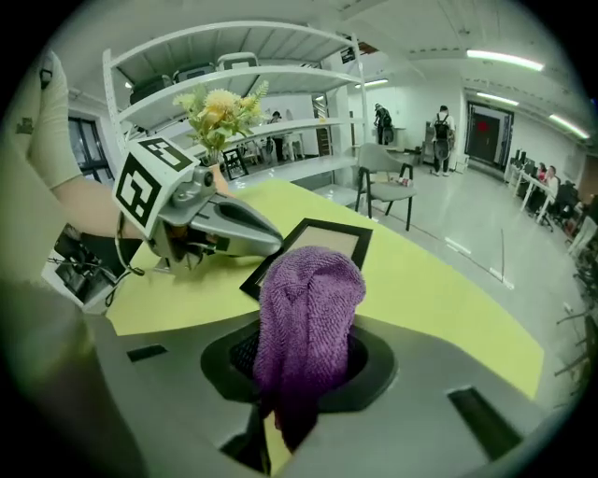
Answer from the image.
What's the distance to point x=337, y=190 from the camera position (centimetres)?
about 182.8 centimetres
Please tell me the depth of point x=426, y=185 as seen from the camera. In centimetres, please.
about 202.0 centimetres
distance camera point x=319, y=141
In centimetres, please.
about 346.0 centimetres
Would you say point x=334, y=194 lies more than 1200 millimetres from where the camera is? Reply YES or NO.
YES
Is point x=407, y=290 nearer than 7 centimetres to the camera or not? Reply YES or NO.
NO
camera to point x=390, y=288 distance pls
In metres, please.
about 0.139 metres
